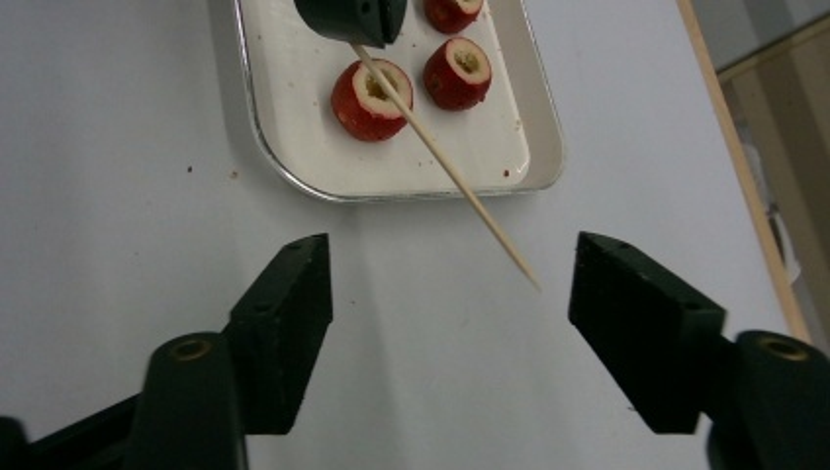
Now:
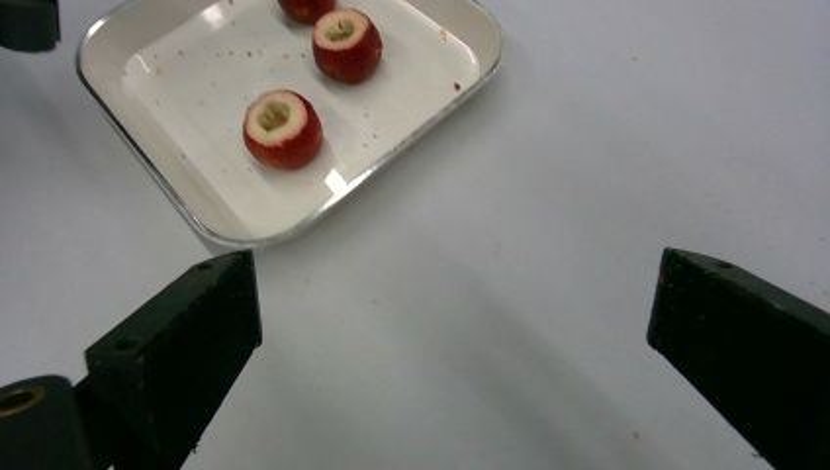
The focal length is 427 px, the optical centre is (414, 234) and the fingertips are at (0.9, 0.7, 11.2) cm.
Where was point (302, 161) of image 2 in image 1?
[369, 138]
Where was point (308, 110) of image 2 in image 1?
[409, 106]
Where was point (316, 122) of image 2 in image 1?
[405, 118]
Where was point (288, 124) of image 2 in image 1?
[389, 103]
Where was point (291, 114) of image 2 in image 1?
[396, 97]
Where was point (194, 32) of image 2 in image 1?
out of view
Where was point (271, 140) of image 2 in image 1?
[368, 104]
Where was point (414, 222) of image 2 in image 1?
[417, 258]
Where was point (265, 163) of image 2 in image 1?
[337, 113]
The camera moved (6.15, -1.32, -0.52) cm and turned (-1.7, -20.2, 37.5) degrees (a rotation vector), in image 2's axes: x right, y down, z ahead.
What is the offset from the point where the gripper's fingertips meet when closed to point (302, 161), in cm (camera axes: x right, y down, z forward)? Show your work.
Same point in image 1: (369, 138)
Lens distortion: small
Corrected for the turn = (369, 138) rotated by (1.7, 20.2, -37.5) degrees = (457, 125)
Disparity in x = 457 - 302 = 155 px
Pixels from centre = 457 - 414 = 43 px
Depth = (focal length × move right - pixels from centre × move ahead) / disparity = (427 × 6.15 - 43 × (-0.52)) / 155 = (2626.05 - (-22.36)) / 155 = 2648.41 / 155 = 17.1 cm
Right of the camera = (x - centre x) × depth / focal length = (302 - 414) × 17.1 / 427 = -4.5 cm
Down from the camera = (y - centre y) × depth / focal length = (161 - 234) × 17.1 / 427 = -2.9 cm
Offset = (right, down, depth) - fingertips = (-4.5, -2.9, 17.1) - (0.9, 0.7, 11.2) = (-5.4, -3.6, 5.9) cm
Between the fingers? no
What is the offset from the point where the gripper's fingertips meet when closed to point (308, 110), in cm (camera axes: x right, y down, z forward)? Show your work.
Same point in image 1: (409, 106)
Lens distortion: small
Corrected for the turn = (409, 106) rotated by (1.7, 20.2, -37.5) degrees = (468, 72)
Disparity in x = 468 - 308 = 160 px
Pixels from centre = 468 - 414 = 54 px
Depth = (focal length × move right - pixels from centre × move ahead) / disparity = (427 × 6.15 - 54 × (-0.52)) / 160 = (2626.05 - (-28.08)) / 160 = 2654.13 / 160 = 16.6 cm
Right of the camera = (x - centre x) × depth / focal length = (308 - 414) × 16.6 / 427 = -4.1 cm
Down from the camera = (y - centre y) × depth / focal length = (110 - 234) × 16.6 / 427 = -4.8 cm
Offset = (right, down, depth) - fingertips = (-4.1, -4.8, 16.6) - (0.9, 0.7, 11.2) = (-5.0, -5.5, 5.4) cm
Between the fingers? no
